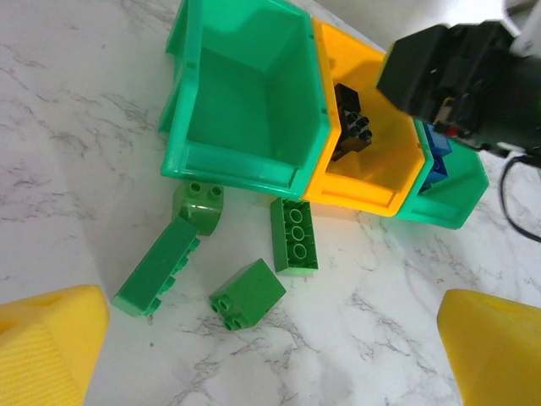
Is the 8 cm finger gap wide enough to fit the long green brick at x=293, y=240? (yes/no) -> Yes.
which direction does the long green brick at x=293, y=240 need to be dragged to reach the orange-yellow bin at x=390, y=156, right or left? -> Right.
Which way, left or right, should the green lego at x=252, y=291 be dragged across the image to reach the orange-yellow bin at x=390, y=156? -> Right.
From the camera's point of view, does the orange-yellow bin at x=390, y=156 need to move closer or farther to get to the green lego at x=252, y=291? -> Closer.
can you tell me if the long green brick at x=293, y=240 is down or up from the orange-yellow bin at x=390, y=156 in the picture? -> Down.
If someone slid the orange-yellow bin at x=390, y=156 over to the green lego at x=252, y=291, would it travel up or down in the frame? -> Down.
